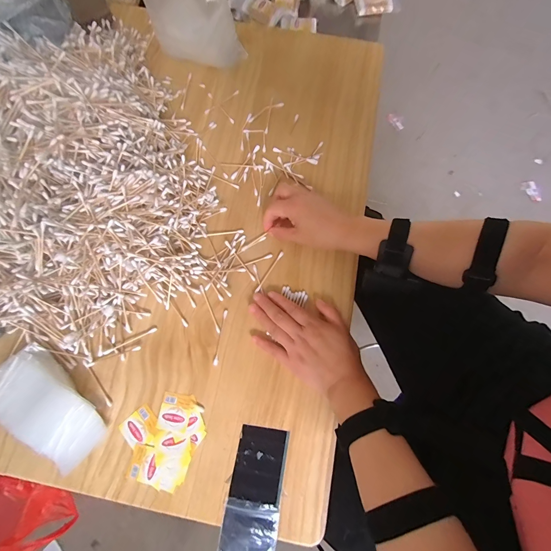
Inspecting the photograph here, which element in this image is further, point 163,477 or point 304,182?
point 304,182

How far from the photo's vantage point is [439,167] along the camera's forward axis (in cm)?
105.4

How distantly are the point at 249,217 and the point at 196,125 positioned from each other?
7.56 inches

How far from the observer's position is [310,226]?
1.161 ft

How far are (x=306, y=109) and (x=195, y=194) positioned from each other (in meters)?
0.247

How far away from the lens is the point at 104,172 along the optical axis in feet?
1.153

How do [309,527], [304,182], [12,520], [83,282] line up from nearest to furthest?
1. [309,527]
2. [83,282]
3. [304,182]
4. [12,520]

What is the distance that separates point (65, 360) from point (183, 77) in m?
0.495

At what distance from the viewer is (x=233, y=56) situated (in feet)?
1.596

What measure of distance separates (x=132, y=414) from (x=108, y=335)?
10.9 cm

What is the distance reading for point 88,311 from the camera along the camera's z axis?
0.369 m

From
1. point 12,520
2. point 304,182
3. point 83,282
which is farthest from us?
point 12,520

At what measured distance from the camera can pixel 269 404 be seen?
0.358m

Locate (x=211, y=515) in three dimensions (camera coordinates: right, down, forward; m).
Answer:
(-0.075, 0.285, 0.326)

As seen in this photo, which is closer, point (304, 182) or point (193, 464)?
point (193, 464)

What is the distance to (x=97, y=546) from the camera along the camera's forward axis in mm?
770

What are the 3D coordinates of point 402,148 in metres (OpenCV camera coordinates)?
(0.488, -0.489, 1.058)

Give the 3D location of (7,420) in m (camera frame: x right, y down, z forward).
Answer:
(-0.317, 0.171, 0.325)

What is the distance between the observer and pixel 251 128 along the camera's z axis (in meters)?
0.456

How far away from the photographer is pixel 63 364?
0.363 m

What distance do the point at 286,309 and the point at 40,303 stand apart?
0.322 m

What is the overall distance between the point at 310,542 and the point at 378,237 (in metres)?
0.363

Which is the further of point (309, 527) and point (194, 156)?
point (194, 156)
